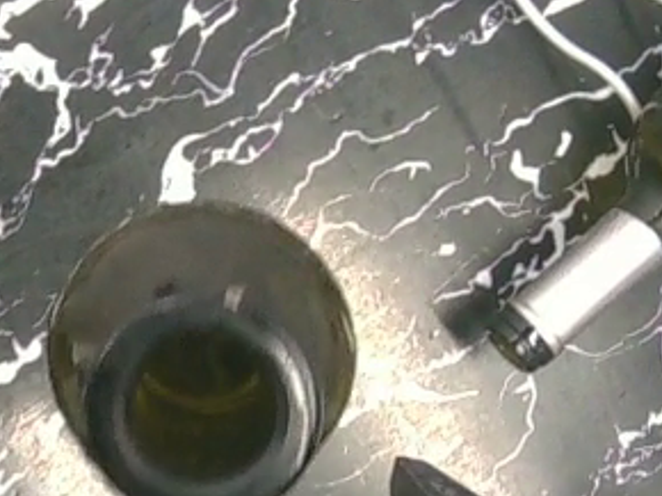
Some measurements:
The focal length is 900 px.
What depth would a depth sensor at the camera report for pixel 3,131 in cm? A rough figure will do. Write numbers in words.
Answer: Thirty-eight centimetres
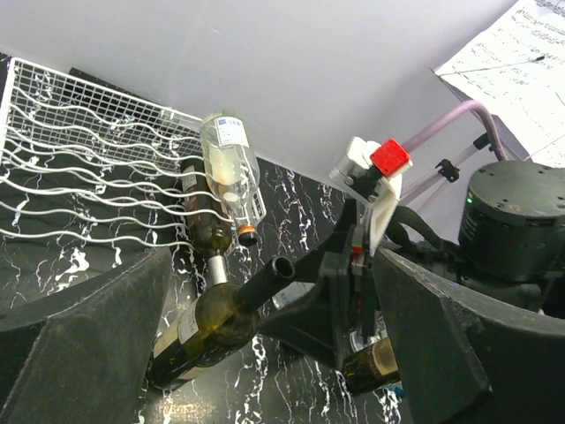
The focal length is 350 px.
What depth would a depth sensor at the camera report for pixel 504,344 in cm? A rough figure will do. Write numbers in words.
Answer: Seven centimetres
